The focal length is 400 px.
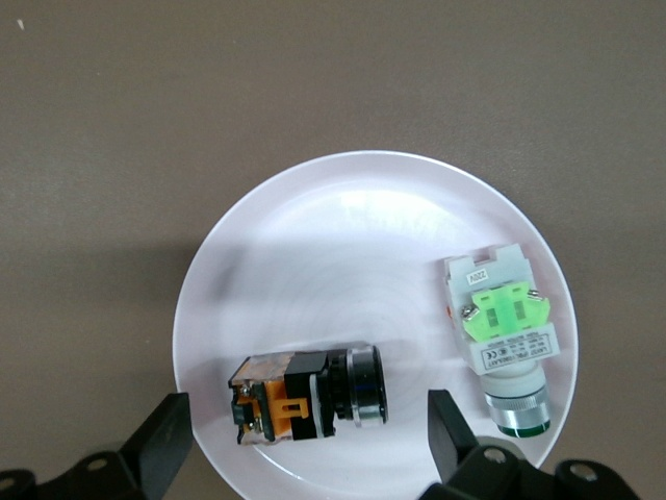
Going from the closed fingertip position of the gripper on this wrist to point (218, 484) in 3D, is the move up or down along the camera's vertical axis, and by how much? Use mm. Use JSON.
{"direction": "down", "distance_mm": 63}

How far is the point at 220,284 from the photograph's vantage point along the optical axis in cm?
19.3

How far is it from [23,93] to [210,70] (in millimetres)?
96

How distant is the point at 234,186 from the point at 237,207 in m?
0.023

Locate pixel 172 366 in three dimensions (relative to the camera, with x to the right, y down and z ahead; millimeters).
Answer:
(-84, 59, 207)

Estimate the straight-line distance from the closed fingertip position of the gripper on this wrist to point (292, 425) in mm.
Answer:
17

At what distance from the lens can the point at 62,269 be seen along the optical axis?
0.205m

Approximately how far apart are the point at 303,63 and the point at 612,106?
149 mm

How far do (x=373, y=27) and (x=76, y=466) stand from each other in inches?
8.02

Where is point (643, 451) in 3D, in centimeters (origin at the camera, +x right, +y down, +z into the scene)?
(15.4, 10.0, 20.0)

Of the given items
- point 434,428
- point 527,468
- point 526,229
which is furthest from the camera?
point 526,229

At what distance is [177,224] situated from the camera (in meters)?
0.202

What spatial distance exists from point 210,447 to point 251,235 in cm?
10.3

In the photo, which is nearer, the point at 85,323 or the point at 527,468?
the point at 527,468

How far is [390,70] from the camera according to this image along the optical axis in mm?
193

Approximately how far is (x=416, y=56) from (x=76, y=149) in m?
0.175

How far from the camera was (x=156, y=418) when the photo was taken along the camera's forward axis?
127 millimetres

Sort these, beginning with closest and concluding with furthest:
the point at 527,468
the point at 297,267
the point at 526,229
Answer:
the point at 527,468 → the point at 526,229 → the point at 297,267

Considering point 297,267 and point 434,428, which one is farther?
point 297,267

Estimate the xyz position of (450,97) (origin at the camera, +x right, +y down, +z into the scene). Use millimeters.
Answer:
(55, -74, 193)

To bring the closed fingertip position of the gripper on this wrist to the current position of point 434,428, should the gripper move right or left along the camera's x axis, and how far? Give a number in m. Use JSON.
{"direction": "right", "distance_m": 0.045}

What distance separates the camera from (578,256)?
19.5 cm

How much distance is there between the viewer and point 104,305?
20.6 cm

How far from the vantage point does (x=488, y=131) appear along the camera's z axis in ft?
0.634

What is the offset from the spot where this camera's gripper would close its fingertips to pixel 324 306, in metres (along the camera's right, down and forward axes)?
(0.005, -0.033, 0.036)

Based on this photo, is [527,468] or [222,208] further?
[222,208]

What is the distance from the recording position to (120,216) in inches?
7.97
